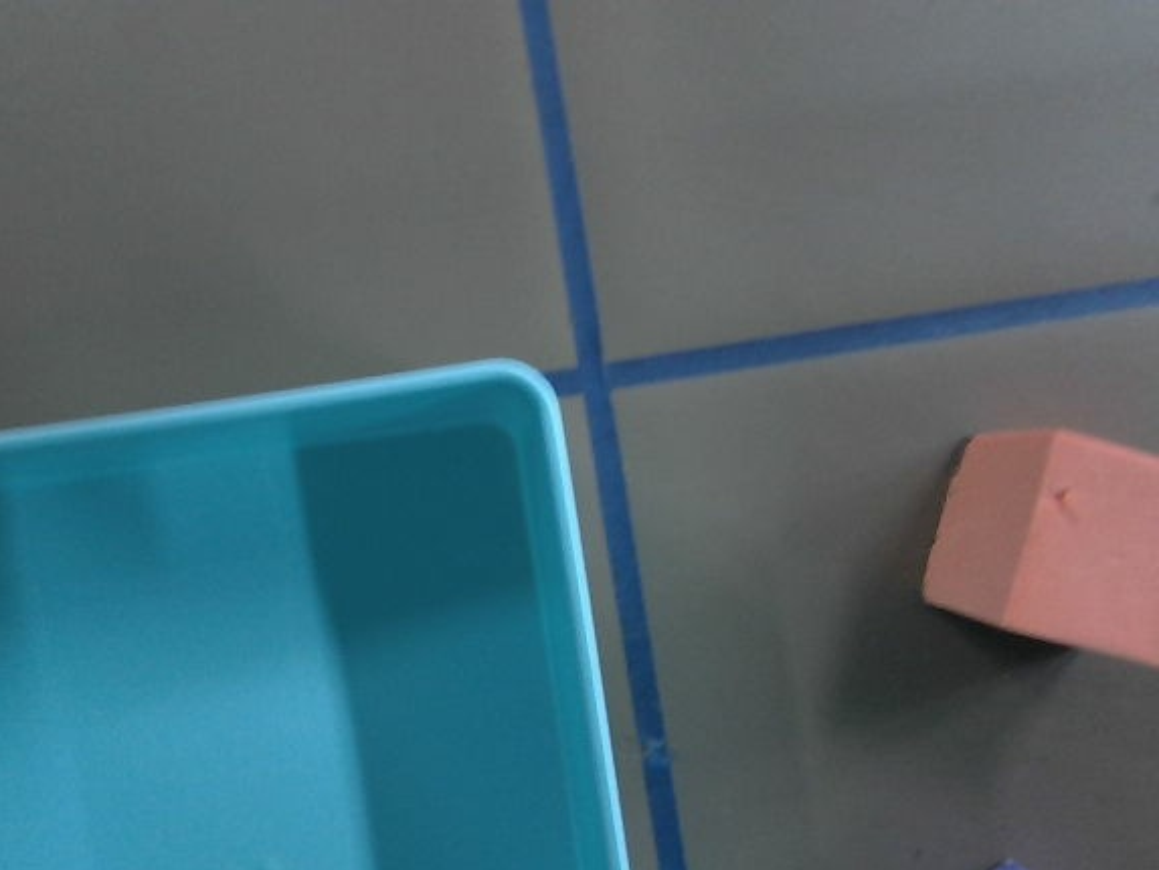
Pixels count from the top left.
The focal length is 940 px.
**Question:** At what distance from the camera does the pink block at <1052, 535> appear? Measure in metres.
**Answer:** approx. 0.278 m

